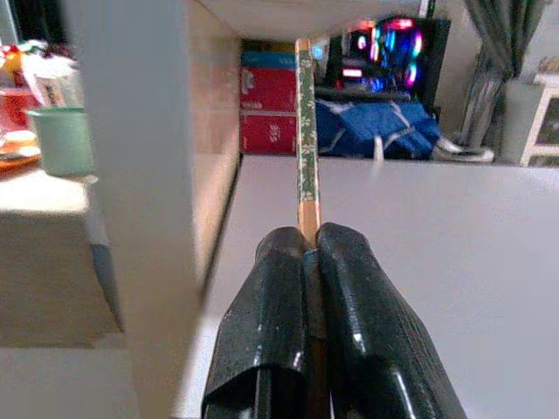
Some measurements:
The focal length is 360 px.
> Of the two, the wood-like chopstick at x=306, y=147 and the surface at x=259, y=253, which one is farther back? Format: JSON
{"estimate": "wood-like chopstick at x=306, y=147"}
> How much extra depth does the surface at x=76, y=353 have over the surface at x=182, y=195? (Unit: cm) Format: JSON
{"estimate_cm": 9.3}
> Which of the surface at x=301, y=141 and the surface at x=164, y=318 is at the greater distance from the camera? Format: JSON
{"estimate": "surface at x=164, y=318"}
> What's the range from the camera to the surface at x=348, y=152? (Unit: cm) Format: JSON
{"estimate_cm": 88.4}
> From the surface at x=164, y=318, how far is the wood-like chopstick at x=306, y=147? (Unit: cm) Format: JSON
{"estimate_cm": 35.7}
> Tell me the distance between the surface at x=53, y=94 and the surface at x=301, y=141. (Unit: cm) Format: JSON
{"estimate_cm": 66.7}
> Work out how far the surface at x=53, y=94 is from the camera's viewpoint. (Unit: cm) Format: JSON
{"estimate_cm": 61.6}
